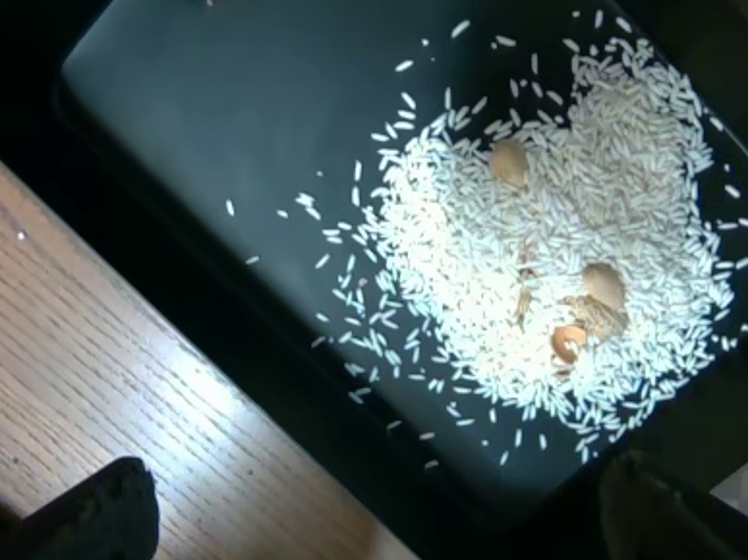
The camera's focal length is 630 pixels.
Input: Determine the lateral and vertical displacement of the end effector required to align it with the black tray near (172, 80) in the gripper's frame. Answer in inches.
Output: 2.8 inches to the left and 1.3 inches up
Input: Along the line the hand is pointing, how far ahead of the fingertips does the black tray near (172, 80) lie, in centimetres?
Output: 16.2 centimetres
